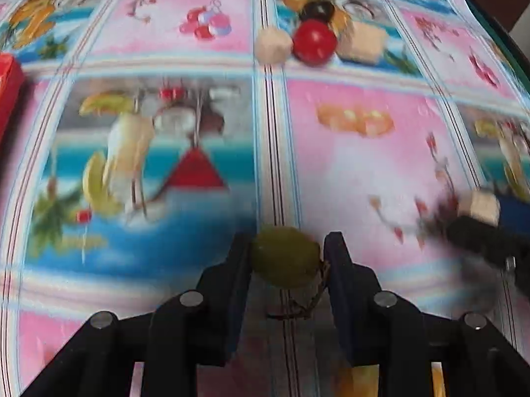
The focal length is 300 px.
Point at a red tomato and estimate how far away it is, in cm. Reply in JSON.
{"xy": [314, 40], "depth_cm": 18.5}
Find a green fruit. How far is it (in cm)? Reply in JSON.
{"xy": [286, 258], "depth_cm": 10.6}
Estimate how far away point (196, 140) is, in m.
0.158
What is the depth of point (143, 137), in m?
0.152
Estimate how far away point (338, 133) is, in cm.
17.9
